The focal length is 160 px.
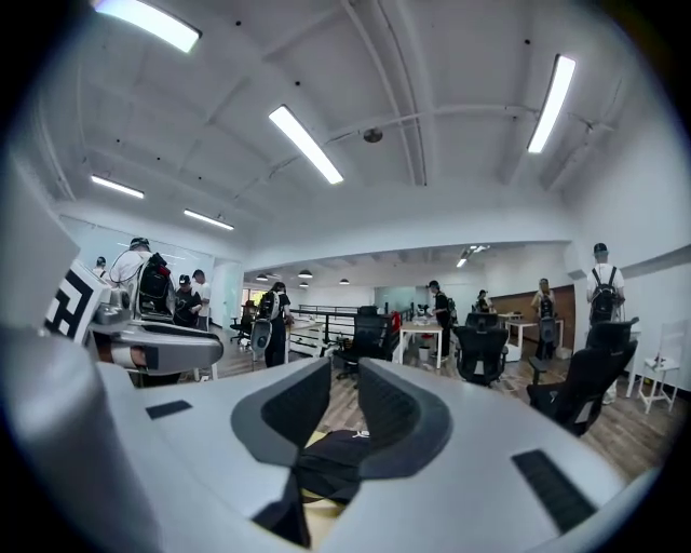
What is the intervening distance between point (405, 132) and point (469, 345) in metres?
2.844

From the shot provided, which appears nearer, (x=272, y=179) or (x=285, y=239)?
(x=272, y=179)

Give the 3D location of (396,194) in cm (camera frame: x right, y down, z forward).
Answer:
(92.0, -164.1, 290.1)

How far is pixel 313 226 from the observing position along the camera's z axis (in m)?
3.664

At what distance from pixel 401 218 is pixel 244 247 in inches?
180.33

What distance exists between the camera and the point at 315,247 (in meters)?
3.519

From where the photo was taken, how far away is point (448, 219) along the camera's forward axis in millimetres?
2433

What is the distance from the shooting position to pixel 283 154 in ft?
7.700

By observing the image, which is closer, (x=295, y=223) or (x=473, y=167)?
(x=473, y=167)

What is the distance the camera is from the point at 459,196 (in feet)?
7.833

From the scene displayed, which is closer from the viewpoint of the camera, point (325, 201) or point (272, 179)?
point (272, 179)

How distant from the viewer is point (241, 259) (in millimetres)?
4425

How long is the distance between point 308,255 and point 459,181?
344.1 centimetres

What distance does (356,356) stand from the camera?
216.4 cm

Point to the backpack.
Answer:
(333, 459)

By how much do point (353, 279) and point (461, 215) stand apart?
3.686 m

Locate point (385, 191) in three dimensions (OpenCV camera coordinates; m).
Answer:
(0.730, -1.758, 3.002)

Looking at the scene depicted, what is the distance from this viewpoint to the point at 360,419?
4.383ft
